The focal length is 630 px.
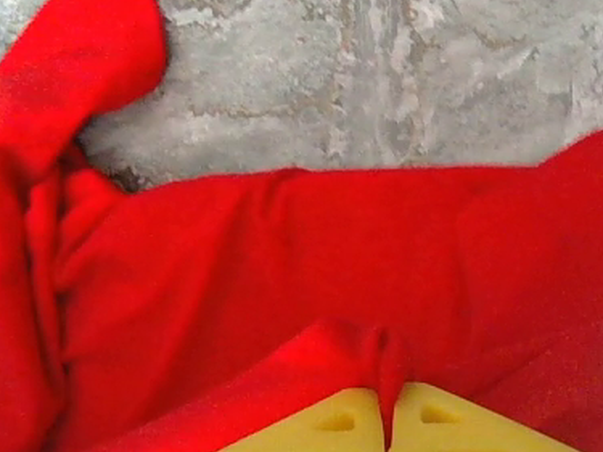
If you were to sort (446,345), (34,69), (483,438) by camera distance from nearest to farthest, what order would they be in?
1. (483,438)
2. (446,345)
3. (34,69)

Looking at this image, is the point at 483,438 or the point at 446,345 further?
the point at 446,345

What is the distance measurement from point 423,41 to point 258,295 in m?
0.12

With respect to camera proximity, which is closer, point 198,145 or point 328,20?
point 328,20

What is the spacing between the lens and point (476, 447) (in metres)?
0.07

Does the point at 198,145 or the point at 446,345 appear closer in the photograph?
the point at 446,345

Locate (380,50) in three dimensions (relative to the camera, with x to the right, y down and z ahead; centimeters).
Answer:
(3.1, -6.8, 23.9)

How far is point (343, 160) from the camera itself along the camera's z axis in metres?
0.25

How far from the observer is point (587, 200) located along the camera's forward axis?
17.6 centimetres

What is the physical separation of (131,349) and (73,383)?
0.04 m

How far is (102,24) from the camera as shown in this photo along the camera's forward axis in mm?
308

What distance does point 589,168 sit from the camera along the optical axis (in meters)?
0.18

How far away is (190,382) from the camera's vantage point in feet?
0.83

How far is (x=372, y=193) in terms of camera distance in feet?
0.76

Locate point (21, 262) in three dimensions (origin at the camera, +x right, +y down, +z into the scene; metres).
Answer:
(-0.124, 0.016, 0.300)

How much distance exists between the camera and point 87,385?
277 millimetres

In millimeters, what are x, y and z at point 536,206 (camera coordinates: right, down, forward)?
(72, -6, 186)

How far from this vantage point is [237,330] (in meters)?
0.25

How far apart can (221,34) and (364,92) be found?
0.260ft

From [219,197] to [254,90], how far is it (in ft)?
0.16

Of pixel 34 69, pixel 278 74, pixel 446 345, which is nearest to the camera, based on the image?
pixel 446 345

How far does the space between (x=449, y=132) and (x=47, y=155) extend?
0.19 metres

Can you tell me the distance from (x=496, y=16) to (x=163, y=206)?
0.507 ft
